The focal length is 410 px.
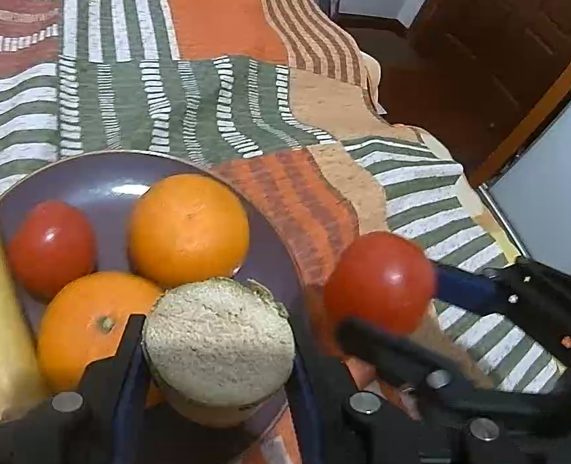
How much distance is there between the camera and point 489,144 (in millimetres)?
1762

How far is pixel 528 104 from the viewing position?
1.58 metres

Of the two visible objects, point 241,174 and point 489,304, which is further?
point 241,174

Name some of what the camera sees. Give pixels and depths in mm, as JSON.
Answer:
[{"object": "dark purple plate", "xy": [85, 185], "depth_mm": 214}, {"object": "small red tomato", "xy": [52, 248], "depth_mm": 166}, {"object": "large red fruit", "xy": [380, 282], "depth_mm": 157}]

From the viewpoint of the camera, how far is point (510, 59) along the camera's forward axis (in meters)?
1.57

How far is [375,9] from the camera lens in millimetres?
1831

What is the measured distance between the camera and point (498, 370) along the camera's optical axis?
9.92 inches

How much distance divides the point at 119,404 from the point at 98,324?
76 millimetres

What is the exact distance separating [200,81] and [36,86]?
0.13 metres

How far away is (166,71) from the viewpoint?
30.5cm

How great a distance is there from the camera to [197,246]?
19.0 centimetres

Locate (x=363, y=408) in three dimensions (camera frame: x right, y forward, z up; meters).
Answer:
(0.018, 0.081, -0.037)

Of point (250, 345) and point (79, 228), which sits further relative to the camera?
point (79, 228)

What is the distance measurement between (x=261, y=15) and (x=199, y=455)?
40.0cm

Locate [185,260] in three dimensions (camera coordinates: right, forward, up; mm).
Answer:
(-47, 187, -13)

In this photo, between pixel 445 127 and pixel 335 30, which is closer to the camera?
pixel 335 30

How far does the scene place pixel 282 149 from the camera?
1.004ft

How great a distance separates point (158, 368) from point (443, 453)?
0.07m
